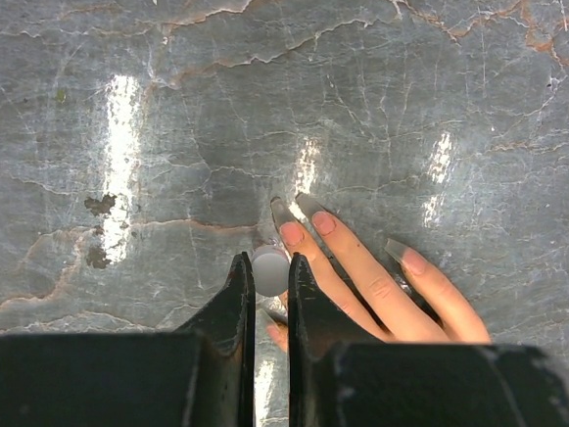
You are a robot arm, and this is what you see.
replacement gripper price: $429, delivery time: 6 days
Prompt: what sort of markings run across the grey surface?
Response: thin cracks and pale, rusty veins

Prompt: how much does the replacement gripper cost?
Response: the replacement gripper costs $429.

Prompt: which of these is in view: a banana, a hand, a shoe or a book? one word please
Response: hand

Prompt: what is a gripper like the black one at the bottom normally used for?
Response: grabbing and holding things

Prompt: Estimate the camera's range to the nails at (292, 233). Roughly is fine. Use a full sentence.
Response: Measured from the camera, the nails at (292, 233) is 182 millimeters away.

